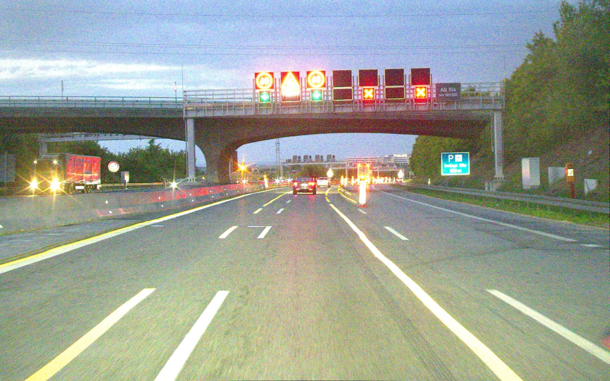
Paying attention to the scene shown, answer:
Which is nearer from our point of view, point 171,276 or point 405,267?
point 171,276

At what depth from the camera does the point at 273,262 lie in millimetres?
19090

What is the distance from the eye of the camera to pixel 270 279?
1593 cm

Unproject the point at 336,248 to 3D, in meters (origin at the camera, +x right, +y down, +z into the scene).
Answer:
(0.71, 1.28, 22.78)

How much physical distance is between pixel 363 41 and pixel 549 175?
58.1ft

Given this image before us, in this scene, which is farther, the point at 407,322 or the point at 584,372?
the point at 407,322

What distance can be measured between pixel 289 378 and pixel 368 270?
942 cm

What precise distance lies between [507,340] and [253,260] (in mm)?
9672

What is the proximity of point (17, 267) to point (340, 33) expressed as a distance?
59315 mm

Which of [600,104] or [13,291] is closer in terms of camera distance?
[13,291]

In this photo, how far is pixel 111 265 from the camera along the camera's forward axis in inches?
708

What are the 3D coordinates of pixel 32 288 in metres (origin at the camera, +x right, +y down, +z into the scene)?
(-3.61, 1.35, 14.52)

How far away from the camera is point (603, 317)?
38.5ft

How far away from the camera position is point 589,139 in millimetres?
73603

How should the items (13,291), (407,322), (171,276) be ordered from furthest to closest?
(171,276)
(13,291)
(407,322)

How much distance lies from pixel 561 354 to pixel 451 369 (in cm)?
126

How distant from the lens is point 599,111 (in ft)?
239

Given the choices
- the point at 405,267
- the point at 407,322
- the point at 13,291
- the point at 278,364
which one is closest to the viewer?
the point at 278,364

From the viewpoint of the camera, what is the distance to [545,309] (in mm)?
12461

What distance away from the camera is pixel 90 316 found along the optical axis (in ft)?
38.7

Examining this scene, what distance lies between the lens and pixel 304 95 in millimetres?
75735

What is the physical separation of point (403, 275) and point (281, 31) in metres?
59.9

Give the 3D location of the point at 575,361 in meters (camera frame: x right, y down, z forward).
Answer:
(2.23, 1.42, 8.90)
